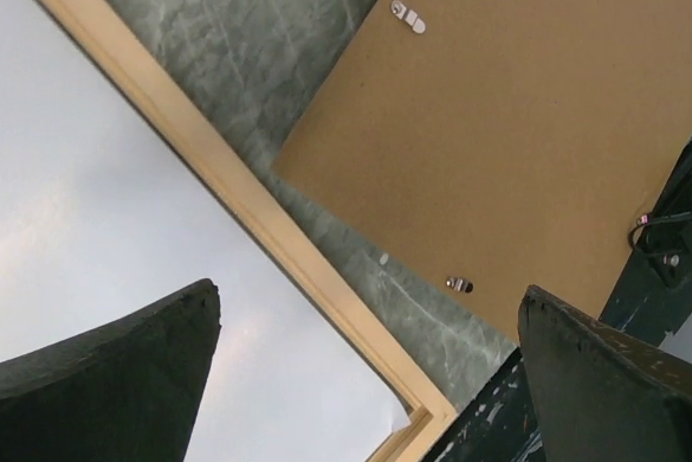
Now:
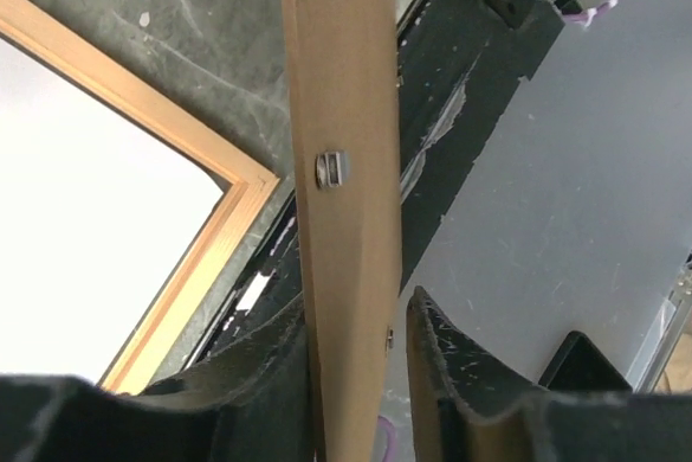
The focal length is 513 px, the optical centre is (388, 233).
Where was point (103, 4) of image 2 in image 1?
[357, 243]
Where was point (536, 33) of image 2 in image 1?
[686, 293]
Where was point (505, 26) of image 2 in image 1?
[663, 285]
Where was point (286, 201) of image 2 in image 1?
[450, 427]
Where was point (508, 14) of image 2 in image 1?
[668, 277]
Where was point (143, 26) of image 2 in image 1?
[381, 264]
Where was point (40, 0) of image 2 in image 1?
[314, 237]
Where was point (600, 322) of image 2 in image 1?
out of view
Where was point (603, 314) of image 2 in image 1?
out of view
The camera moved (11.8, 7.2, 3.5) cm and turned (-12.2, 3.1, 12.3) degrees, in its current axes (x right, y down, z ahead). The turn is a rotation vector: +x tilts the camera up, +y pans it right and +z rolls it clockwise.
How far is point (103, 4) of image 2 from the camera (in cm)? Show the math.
In image 1: (357, 243)
Lens distortion: small
Without the rotation = (357, 243) rotated by (12.2, -3.1, -12.3) degrees = (319, 143)
Disparity in x = 319 - 103 = 216 px
Pixels from centre = 319 - 388 = -69 px
Depth = (focal length * move right - pixels from centre * move ahead) / disparity = (513 * 11.8 - (-69) * 3.5) / 216 = (6053.4 - (-241.5)) / 216 = 6294.9 / 216 = 29.1 cm
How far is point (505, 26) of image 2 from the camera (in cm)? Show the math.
In image 1: (663, 285)
Lens distortion: small
Without the rotation = (663, 285) rotated by (12.2, -3.1, -12.3) degrees = (625, 120)
Disparity in x = 625 - 505 = 120 px
Pixels from centre = 625 - 388 = 237 px
Depth = (focal length * move right - pixels from centre * move ahead) / disparity = (513 * 11.8 - 237 * 3.5) / 120 = (6053.4 - 829.5) / 120 = 5223.9 / 120 = 43.5 cm
